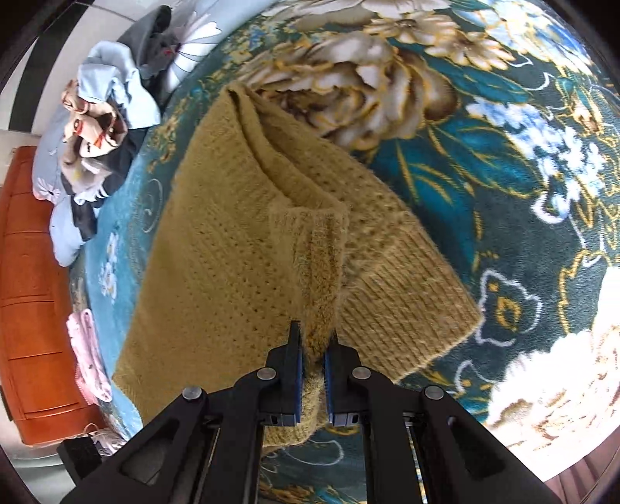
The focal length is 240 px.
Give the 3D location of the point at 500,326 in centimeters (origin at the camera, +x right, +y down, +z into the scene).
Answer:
(12.6, 4.0, 11.4)

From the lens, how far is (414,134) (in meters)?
0.14

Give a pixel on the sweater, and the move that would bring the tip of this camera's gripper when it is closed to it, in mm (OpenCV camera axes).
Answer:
[217,264], offset (-71, -37, 44)

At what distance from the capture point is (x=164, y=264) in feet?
0.71

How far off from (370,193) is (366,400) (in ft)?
0.36

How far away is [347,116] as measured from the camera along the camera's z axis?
16.2 cm

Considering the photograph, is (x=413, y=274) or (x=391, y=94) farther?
(x=391, y=94)

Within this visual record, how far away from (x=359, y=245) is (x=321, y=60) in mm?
198

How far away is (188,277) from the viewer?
19.3 centimetres

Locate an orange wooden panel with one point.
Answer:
[35,291]

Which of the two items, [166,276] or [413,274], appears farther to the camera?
[166,276]

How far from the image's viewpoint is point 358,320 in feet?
0.44

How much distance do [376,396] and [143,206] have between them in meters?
0.41

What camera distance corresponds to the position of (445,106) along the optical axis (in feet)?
0.41

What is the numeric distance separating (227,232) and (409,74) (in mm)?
200

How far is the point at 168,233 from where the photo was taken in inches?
8.41

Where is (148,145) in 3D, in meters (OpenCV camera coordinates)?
(-0.296, -0.221, 0.322)

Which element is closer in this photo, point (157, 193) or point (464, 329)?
point (464, 329)

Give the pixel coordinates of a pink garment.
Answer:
(87,356)

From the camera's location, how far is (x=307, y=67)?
7.05 inches
